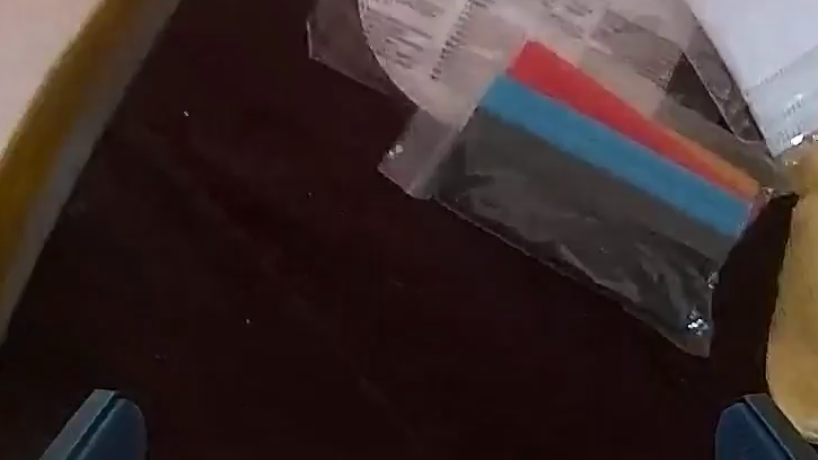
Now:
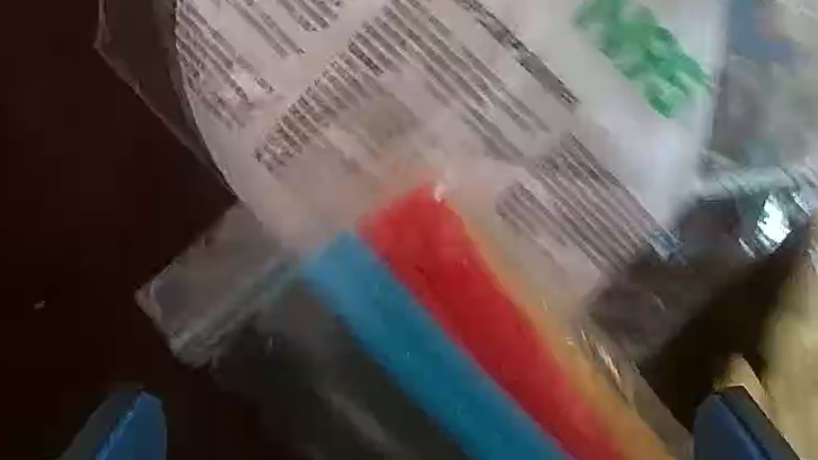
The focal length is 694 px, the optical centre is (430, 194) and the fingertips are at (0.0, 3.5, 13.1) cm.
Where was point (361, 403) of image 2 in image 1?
[534, 174]
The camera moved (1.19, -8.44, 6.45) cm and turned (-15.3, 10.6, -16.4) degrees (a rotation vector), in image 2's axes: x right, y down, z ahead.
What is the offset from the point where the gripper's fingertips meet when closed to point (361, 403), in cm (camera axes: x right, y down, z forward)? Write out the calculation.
In image 1: (534, 174)
Lens distortion: small
Without the rotation = (534, 174) rotated by (15.3, -10.6, 16.4) degrees = (436, -1)
Parallax in y = -1 - 403 = -404 px
Pixels from centre = -1 - 194 = -195 px
Depth = (focal length · move down - pixels from centre · move ahead) / parallax = (694 · (-8.44) - (-195) · 6.45) / (-404) = (-5857.36 - (-1257.75)) / (-404) = -4599.61 / (-404) = 11.4 cm
Right of the camera ≈ -1.2 cm
Down from the camera ≈ 3.6 cm
From the fingertips = (right, down, depth) - fingertips = (-1.2, 3.6, 11.4) - (0.0, 3.5, 13.1) = (-1.2, 0.1, -1.7) cm
Between the fingers? yes
